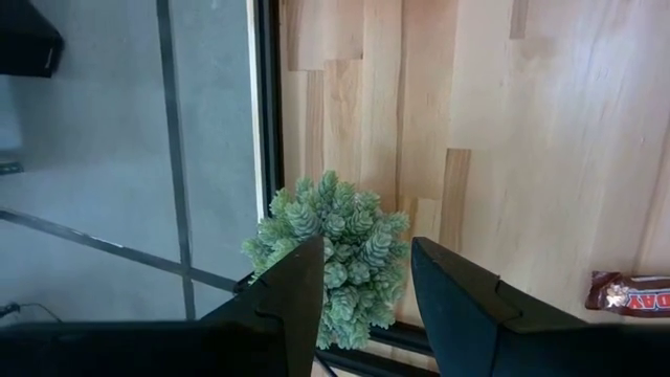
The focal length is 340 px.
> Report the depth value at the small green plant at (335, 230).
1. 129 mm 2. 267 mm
2
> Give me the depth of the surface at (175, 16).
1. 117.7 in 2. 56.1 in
2
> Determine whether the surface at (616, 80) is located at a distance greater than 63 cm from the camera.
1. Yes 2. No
2
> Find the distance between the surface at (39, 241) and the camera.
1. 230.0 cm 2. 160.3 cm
1
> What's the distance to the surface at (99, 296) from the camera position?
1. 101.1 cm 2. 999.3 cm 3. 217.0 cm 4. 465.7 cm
3
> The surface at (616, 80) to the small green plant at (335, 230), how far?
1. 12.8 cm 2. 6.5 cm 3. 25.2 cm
3
